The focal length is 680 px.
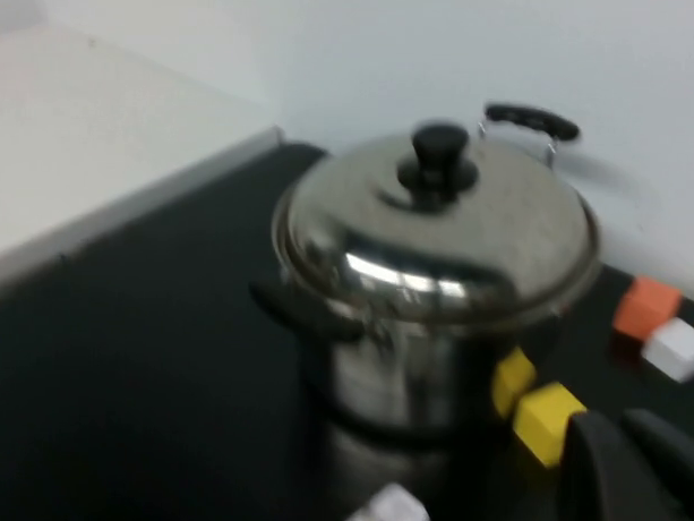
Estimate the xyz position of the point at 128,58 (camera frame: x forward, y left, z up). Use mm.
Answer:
(1066, 335, 310)

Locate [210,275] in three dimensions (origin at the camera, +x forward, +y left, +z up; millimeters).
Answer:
(629, 126, -14)

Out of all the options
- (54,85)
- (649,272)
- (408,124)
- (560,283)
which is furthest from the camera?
(54,85)

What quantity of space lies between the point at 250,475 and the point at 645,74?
44.4 centimetres

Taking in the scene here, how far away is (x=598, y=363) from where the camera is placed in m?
0.55

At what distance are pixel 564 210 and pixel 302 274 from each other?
0.18 metres

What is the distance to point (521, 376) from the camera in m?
0.48

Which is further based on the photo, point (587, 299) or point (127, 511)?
point (587, 299)

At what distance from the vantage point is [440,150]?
16.94 inches

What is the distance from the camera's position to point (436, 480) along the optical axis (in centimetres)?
46.1

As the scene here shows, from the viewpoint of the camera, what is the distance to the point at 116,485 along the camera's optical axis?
1.483ft

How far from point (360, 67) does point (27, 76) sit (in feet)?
1.76

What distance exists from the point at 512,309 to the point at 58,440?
32.3cm

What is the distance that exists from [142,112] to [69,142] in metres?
0.11

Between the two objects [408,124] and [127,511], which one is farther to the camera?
[408,124]

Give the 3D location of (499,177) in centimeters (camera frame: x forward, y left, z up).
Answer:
(46.7, -10.3, 5.6)

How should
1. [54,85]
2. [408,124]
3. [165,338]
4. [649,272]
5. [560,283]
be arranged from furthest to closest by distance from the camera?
[54,85] → [408,124] → [649,272] → [165,338] → [560,283]

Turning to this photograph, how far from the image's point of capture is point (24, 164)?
80.3 cm

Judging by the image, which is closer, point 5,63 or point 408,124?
point 408,124

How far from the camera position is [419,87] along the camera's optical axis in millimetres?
736

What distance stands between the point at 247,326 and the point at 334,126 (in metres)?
0.36

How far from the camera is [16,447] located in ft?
1.55

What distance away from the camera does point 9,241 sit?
68.3cm
